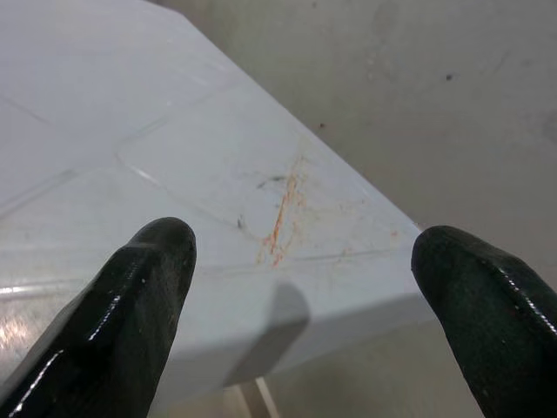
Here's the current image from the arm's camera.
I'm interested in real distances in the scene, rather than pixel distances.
| est. distance the point at (231, 20) to the point at (285, 336) | 999 mm. |
| depth separation the point at (285, 336) to the point at (231, 20) | 806 mm. |
| nearer item, the point at (30, 277) vs the point at (529, 55) | The point at (30, 277). |
| the point at (136, 263) depth (from camera) | 71 mm. |
| the point at (70, 266) range from camera | 136 mm. |
| dist the point at (30, 277) to the point at (136, 263) | 84 mm. |
| lens-to-point at (70, 286) distance | 129 mm. |
